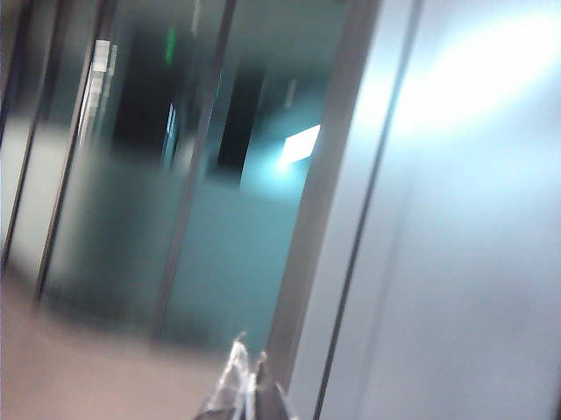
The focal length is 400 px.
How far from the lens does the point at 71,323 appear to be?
8.555 feet

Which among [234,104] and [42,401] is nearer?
[42,401]

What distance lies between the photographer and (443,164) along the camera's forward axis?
1.040 ft

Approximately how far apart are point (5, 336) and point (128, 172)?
1.22 m

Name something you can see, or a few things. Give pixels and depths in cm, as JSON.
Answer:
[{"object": "dark doorway", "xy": [150, 97], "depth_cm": 273.3}]

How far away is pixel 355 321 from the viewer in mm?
306

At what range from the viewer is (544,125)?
1.111 feet

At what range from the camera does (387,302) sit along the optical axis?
31.3cm

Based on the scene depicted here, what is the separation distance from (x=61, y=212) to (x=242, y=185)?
1.21 metres

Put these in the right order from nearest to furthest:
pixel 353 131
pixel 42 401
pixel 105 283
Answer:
pixel 353 131
pixel 42 401
pixel 105 283

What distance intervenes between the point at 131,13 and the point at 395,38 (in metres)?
2.93

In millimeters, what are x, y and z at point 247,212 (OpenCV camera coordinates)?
(-276, 8, 2713)

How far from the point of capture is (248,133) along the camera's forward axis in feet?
9.11

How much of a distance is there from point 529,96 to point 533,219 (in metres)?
0.10

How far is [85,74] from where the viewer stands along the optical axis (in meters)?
2.71

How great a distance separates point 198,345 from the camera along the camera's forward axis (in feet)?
8.81

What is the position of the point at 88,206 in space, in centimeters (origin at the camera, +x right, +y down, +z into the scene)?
(-131.6, -3.3, 263.4)

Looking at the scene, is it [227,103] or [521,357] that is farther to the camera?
[227,103]
